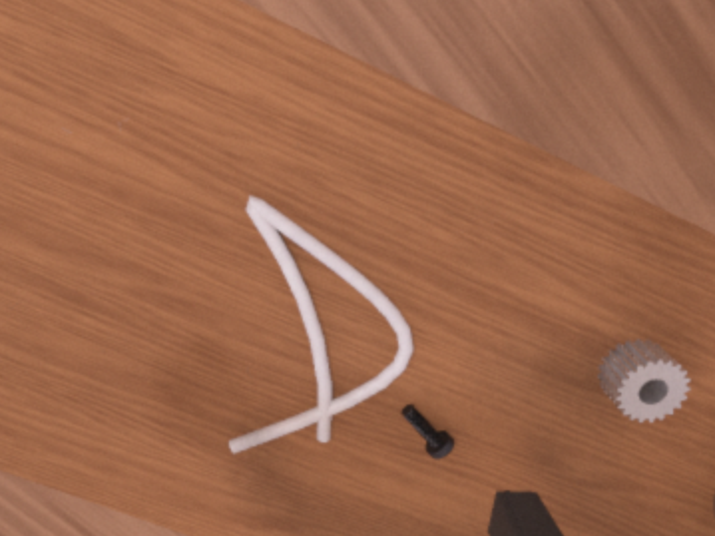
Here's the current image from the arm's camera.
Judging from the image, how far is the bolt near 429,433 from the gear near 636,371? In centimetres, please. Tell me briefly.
Straight line: 7.8 centimeters.
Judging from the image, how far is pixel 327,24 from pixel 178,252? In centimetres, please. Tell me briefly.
Straight line: 9.2 centimeters.
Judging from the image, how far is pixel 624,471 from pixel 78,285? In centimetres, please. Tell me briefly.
Straight line: 23.2 centimeters.
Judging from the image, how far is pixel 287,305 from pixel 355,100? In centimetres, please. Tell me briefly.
Straight line: 7.7 centimeters.
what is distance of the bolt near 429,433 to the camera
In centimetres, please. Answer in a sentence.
It's roughly 29.1 centimeters from the lens.
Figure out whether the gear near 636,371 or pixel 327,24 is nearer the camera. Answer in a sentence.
It's pixel 327,24.
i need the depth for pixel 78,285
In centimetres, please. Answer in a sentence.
That's 25.9 centimeters.
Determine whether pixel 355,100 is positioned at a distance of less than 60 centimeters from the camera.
Yes
